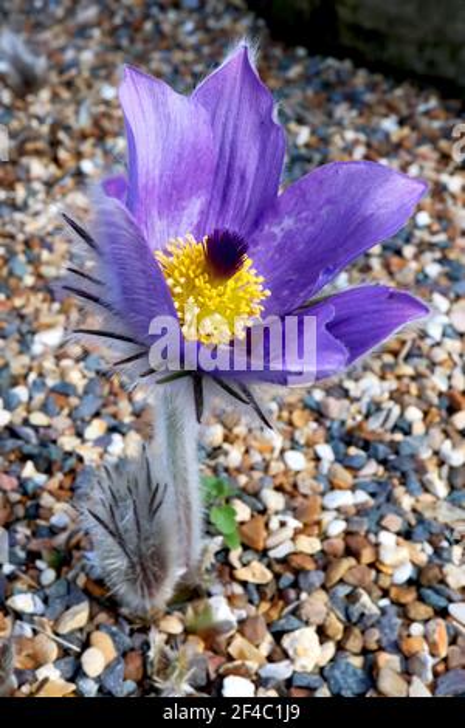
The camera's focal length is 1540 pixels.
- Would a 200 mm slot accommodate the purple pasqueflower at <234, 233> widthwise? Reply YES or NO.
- YES
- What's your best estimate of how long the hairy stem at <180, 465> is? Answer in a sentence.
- The longest side of the hairy stem at <180, 465> is approximately 41 mm.
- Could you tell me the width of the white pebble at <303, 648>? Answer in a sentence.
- The white pebble at <303, 648> measures 10 mm across.
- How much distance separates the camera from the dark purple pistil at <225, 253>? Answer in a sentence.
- Seen from the camera, the dark purple pistil at <225, 253> lies at a depth of 313 mm.
